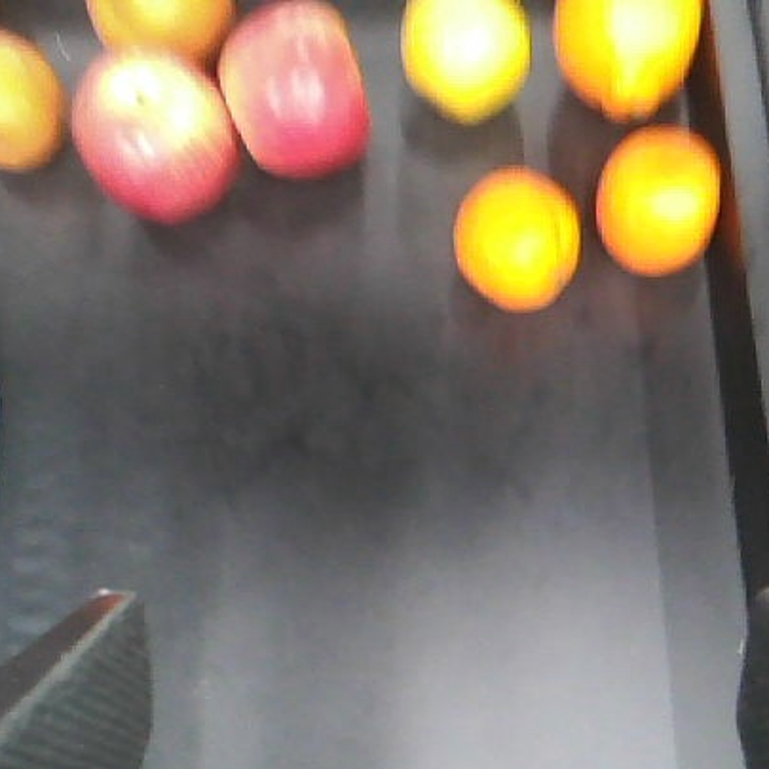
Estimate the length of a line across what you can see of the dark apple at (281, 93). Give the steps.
True size ≈ 8.1 cm
Opposite edges: (231, 111), (359, 68)
Size in pixels = √((359 - 231)² + (111 - 68)²) = 135 px
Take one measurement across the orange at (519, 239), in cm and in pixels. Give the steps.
True size ≈ 7.2 cm
Opposite edges: (454, 239), (578, 239)
Size in pixels = 578 - 454 = 124 px
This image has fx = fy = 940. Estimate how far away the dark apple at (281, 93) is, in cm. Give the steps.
Distance from the camera = focal length × true size / size in pixels = 940 × 8.1 / 135 = 56.4 cm
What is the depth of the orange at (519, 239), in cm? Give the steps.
Distance from the camera = focal length × true size / size in pixels = 940 × 7.2 / 124 = 54.6 cm
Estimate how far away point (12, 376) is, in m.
0.581
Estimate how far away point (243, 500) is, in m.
0.548
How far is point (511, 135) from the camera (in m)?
0.637
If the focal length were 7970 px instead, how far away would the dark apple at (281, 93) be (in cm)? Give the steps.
Distance from the camera = focal length × true size / size in pixels = 7970 × 8.1 / 135 = 478.2 cm
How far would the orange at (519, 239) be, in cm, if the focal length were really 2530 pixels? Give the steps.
Distance from the camera = focal length × true size / size in pixels = 2530 × 7.2 / 124 = 146.9 cm
